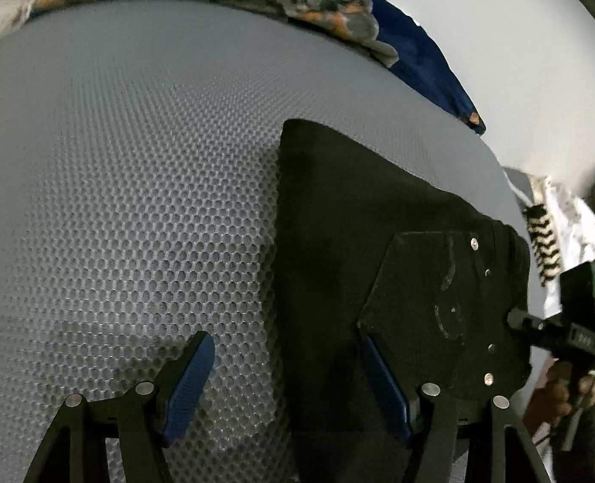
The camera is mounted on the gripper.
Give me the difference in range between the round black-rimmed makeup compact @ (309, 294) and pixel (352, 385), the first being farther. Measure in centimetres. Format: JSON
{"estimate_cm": null}
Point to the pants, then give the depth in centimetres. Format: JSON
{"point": [328, 233], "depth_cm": 13.4}
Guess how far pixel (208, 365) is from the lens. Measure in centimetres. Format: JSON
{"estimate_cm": 9.7}
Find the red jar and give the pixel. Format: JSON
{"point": null}
